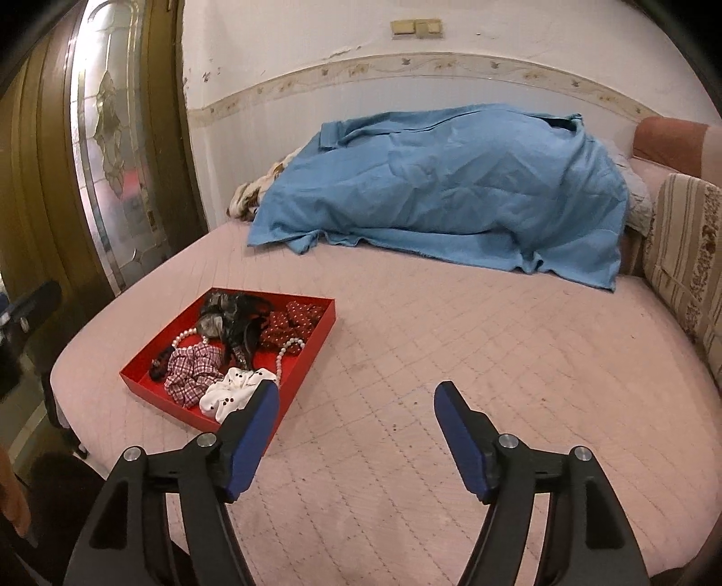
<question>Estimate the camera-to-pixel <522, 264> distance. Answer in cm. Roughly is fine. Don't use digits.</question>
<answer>fifty-one centimetres</answer>
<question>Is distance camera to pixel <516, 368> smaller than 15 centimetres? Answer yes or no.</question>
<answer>no</answer>
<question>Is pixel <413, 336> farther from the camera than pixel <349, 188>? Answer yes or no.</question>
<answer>no</answer>
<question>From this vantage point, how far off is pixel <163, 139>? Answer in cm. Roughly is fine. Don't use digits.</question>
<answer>eighty-one centimetres</answer>
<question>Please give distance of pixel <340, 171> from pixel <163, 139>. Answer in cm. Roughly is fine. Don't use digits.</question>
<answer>eighty-nine centimetres</answer>
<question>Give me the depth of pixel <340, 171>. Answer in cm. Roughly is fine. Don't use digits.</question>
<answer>sixty-nine centimetres</answer>
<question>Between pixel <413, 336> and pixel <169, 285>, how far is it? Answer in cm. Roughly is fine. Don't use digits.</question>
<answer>fifty-seven centimetres</answer>
